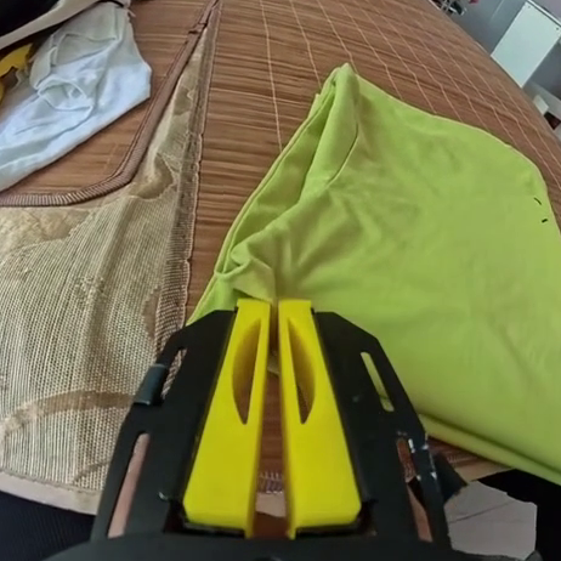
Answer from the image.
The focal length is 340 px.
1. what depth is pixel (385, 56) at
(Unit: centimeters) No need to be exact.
~53 centimeters
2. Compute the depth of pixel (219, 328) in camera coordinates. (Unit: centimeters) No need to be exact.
~10 centimeters
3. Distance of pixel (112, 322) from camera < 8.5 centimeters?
no
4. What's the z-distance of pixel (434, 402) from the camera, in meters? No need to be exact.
~0.20 meters
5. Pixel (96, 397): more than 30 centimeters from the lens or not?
no
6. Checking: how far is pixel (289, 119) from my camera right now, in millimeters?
~346 millimeters
